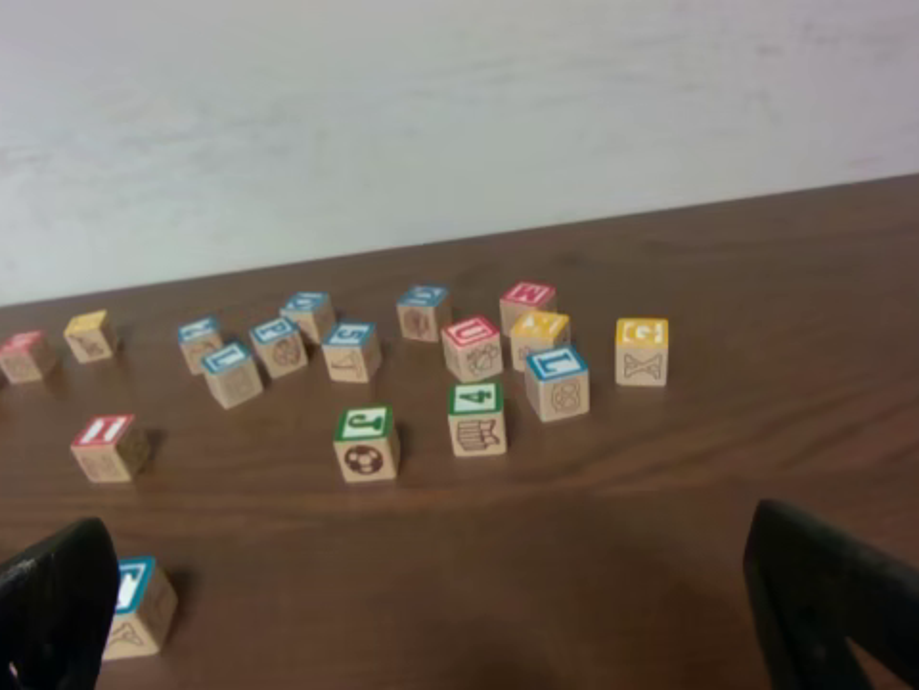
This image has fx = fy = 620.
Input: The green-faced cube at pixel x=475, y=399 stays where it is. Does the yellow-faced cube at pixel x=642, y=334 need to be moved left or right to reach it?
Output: left
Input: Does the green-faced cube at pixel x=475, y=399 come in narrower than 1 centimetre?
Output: no
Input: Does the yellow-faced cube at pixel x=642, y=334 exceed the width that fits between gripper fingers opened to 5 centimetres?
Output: no
